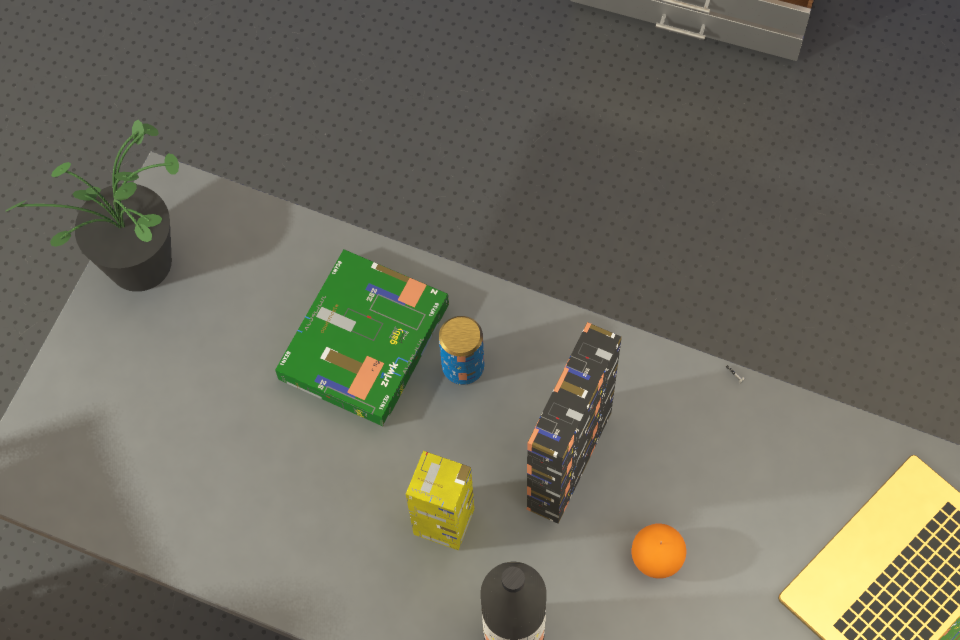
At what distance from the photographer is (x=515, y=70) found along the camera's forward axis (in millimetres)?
3630

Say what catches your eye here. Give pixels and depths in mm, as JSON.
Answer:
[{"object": "box", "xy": [440, 500], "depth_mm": 2354}, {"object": "can", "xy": [461, 350], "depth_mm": 2525}]

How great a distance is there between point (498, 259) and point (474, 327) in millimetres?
921

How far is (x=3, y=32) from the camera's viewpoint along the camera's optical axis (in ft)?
12.130

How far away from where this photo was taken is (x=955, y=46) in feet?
11.908

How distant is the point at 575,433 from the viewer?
2288 mm

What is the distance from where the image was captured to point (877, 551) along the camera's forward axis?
2.500 m

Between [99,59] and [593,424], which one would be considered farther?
[99,59]

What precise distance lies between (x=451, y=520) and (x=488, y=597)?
0.182m

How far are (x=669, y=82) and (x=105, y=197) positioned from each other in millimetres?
1420

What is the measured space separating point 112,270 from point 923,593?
1300 millimetres

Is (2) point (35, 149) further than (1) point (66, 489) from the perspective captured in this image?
Yes

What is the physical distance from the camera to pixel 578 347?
7.650ft

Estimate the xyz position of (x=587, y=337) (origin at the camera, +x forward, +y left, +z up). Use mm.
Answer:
(2338, -148, -24)

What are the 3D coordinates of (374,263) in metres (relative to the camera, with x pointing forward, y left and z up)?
(2.675, 0.166, 0.089)

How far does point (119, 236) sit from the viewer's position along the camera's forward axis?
2.603 meters

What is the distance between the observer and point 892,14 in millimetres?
3666

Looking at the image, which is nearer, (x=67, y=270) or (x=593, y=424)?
(x=593, y=424)
